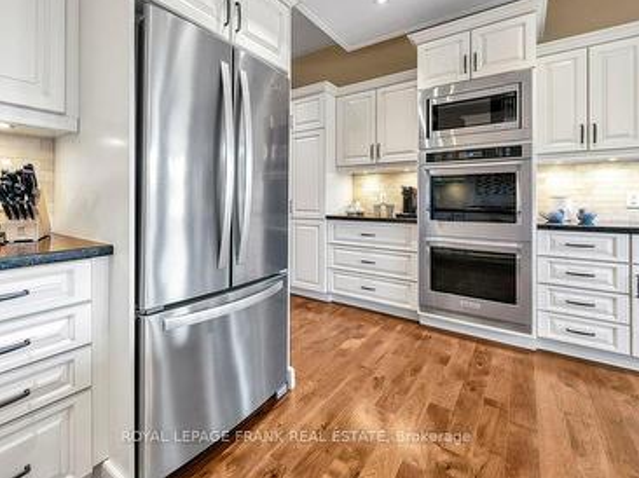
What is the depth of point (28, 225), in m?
1.40
